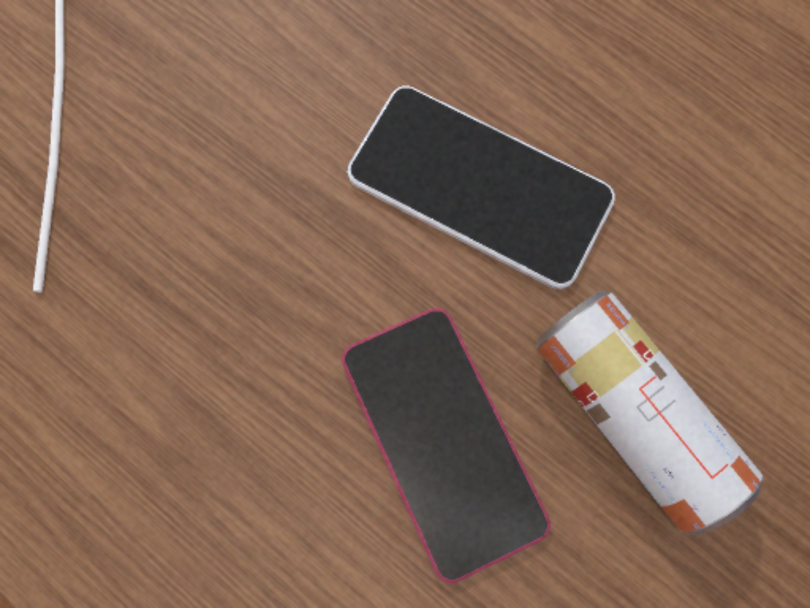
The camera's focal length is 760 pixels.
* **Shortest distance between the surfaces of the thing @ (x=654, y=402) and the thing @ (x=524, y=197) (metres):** 0.016
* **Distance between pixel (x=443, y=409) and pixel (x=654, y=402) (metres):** 0.117
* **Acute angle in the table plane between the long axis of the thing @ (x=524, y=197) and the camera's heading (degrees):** 64
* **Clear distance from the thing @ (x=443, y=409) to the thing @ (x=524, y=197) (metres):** 0.045
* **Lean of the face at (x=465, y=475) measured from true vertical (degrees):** 90
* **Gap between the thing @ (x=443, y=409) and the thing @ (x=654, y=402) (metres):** 0.037
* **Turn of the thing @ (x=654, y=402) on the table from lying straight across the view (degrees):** 54
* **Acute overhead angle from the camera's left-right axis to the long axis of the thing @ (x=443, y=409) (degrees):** 65
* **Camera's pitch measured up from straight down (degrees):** 14
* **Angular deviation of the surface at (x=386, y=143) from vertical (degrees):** 90
